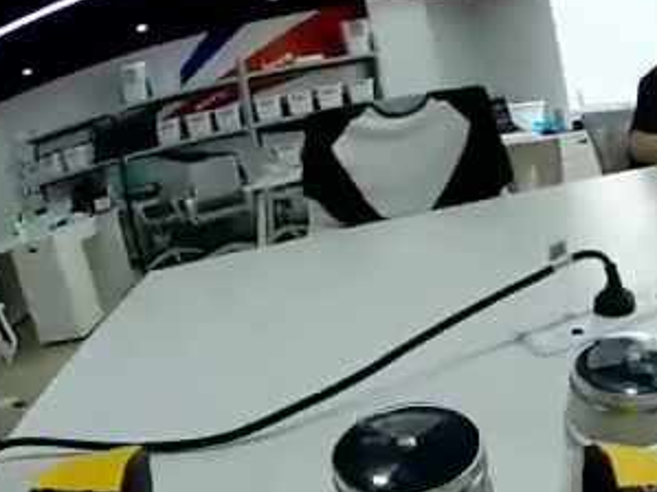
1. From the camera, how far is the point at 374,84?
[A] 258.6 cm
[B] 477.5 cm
B
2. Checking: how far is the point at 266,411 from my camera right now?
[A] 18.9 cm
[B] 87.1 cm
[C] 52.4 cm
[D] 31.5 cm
D
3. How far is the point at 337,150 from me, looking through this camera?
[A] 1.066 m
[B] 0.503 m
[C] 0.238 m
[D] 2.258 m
A
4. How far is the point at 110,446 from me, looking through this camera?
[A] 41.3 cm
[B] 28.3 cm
B
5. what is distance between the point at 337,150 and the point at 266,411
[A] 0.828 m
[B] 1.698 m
A
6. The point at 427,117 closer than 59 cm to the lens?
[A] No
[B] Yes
A
